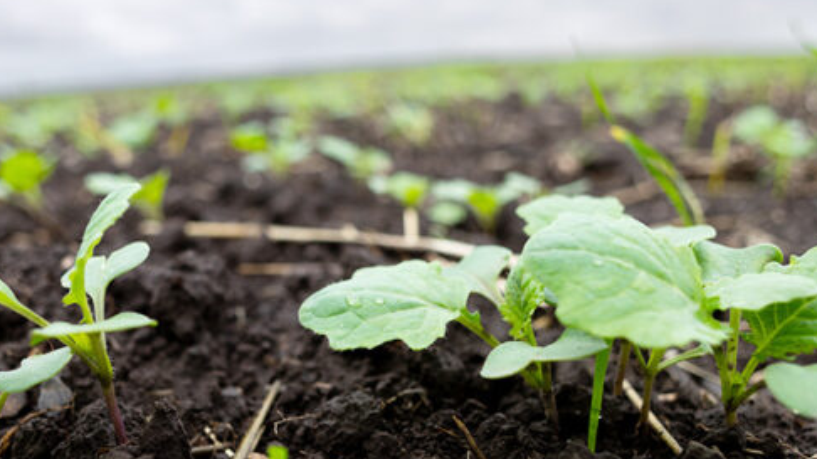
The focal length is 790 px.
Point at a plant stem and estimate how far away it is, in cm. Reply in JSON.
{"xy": [597, 394], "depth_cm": 18.4}
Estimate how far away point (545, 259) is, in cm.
17.0
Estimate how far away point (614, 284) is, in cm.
16.5
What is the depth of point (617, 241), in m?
0.171
